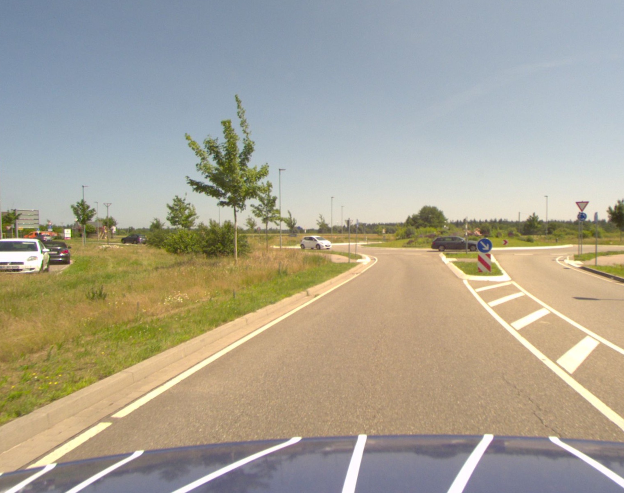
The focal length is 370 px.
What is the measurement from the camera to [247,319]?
7866mm

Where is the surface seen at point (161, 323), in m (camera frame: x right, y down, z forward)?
(-2.84, 1.49, 7.73)

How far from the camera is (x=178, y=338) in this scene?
21.0 feet

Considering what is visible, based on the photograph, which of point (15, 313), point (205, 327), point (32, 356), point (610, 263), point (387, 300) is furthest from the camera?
point (610, 263)

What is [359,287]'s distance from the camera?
13.3 m

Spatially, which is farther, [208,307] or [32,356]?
[208,307]

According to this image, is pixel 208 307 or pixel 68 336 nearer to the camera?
pixel 68 336

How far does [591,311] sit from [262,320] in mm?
7643

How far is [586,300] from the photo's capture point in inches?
376

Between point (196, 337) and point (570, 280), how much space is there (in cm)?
1458

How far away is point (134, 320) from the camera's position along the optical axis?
737 cm

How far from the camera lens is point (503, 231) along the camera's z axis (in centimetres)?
4430

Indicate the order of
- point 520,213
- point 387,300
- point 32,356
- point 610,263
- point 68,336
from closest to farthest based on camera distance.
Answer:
point 32,356 < point 68,336 < point 387,300 < point 610,263 < point 520,213

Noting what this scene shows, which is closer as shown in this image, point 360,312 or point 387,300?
point 360,312

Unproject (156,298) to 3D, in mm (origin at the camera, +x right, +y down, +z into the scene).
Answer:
(-3787, 1307, 9990)

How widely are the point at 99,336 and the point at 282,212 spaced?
26.3 metres

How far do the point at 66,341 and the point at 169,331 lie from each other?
1.43m

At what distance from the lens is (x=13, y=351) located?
552 centimetres

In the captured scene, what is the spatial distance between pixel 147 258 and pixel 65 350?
21.2 m

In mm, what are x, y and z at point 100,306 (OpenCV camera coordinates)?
(-4582, 1332, 8972)

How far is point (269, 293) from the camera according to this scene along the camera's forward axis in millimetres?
11009

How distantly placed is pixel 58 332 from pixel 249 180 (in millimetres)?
11213

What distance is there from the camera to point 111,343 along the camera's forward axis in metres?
6.33
